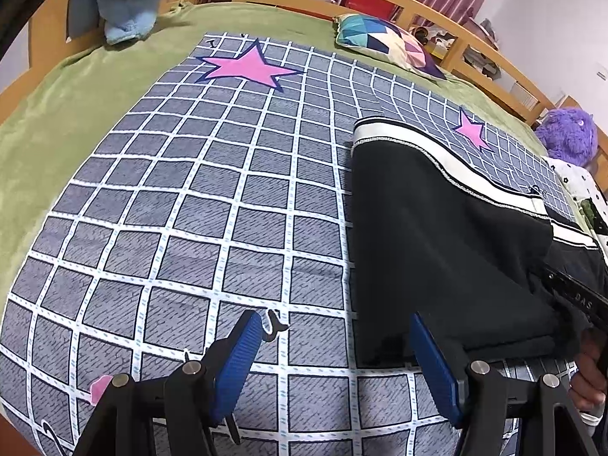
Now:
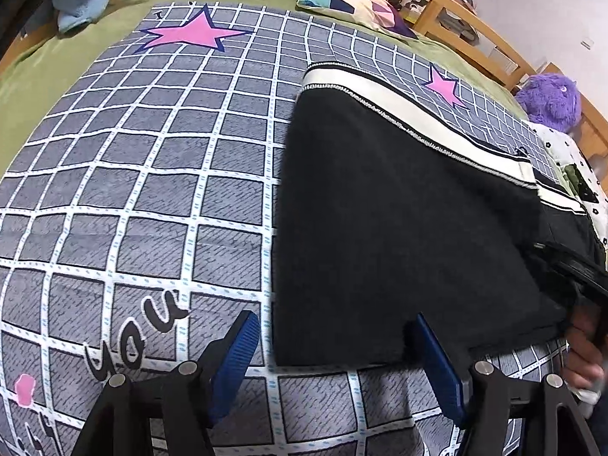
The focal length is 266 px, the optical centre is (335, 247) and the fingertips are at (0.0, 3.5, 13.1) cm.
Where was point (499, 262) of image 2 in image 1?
[513, 290]
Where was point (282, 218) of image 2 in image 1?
[356, 254]
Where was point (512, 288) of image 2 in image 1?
[526, 314]
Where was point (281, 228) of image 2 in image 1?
[356, 262]
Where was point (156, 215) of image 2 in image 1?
[254, 246]
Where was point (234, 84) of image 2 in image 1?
[299, 128]
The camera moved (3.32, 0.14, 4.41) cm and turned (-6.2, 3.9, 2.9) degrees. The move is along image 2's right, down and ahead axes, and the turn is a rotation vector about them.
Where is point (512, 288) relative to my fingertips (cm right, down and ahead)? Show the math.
In image 1: (526, 314)
Lens distortion: too large to triangulate
Estimated depth ≈ 18.8 cm
Right of the camera ≈ 15.1 cm
Down from the camera ≈ 3.5 cm
From the fingertips = (right, down, depth) − fingertips = (15.1, 3.5, 18.8) − (0.0, 3.5, 13.1) = (15.1, 0.0, 5.7) cm
Would closing now pinch that exact spot? no
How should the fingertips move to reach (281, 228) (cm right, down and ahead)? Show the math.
In image 1: (356, 262)
Lens distortion: small
Without the rotation = (356, 262) rotated by (6.2, -3.9, -2.9) degrees = (338, 233)
Shift in x = 338 − 281 = 57 px
Pixels from centre = 338 − 335 = 3 px
Depth = (focal length × move right − pixels from centre × move ahead) / shift = (266 × 3.32 − 3 × 4.41) / 57 = (883.12 − 13.23) / 57 = 869.89 / 57 = 15.3 cm
Right of the camera = (x − centre x) × depth / focal length = (281 − 335) × 15.3 / 266 = -3.1 cm
Down from the camera = (y − centre y) × depth / focal length = (228 − 247) × 15.3 / 266 = -1.1 cm
From the fingertips = (right, down, depth) − fingertips = (-3.1, -1.1, 15.3) − (0.0, 3.5, 13.1) = (-3.1, -4.6, 2.2) cm
Would closing now pinch that exact spot? no
